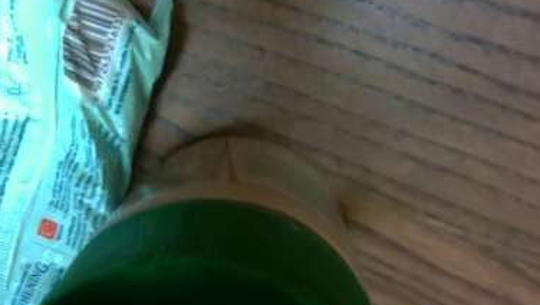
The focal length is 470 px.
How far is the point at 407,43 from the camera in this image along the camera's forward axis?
0.140 m

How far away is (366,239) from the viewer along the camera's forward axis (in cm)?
15.4

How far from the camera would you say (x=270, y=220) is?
0.273 feet

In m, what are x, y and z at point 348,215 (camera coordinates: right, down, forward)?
(0.025, 0.020, 0.152)

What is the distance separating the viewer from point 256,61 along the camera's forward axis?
0.141 meters

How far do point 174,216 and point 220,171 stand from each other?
0.144 ft

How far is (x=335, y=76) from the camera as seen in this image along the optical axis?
0.142m

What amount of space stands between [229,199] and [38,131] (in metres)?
0.070

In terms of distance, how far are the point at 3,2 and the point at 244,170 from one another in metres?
0.077

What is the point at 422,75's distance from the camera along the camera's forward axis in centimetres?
14.2

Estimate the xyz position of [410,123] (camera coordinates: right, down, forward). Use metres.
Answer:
(0.041, -0.009, 0.145)

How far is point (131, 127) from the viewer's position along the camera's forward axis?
0.127m

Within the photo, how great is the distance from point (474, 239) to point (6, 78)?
14.8cm

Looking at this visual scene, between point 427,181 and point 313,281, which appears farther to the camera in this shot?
point 427,181

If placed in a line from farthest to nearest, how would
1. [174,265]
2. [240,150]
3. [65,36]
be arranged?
[240,150]
[65,36]
[174,265]

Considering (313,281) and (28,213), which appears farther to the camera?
(28,213)

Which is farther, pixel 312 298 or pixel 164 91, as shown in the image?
pixel 164 91

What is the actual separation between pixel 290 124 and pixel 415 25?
45 mm

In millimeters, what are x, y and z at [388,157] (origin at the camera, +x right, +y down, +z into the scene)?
(36, 2, 148)

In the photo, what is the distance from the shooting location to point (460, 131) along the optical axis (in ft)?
0.477

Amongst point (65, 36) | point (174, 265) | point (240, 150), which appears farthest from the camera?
point (240, 150)

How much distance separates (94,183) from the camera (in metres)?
0.124
